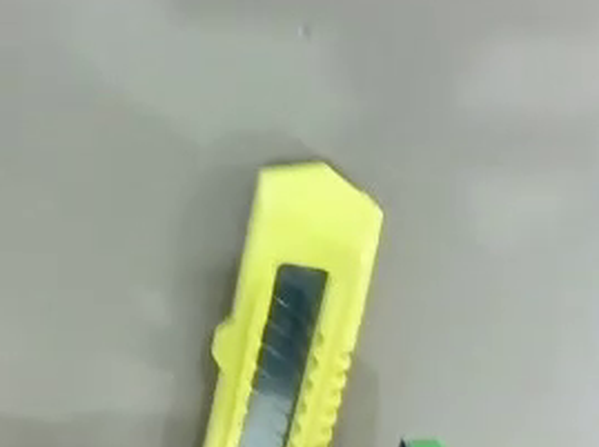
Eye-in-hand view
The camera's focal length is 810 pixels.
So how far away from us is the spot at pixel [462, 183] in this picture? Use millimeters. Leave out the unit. 149
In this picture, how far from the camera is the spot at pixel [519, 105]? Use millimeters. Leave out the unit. 145
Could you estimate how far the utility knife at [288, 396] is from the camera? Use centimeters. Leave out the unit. 14.9
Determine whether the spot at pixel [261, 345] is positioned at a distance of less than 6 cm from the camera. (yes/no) no
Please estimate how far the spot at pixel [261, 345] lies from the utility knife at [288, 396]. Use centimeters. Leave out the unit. 1.2
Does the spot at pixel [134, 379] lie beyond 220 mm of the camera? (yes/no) no
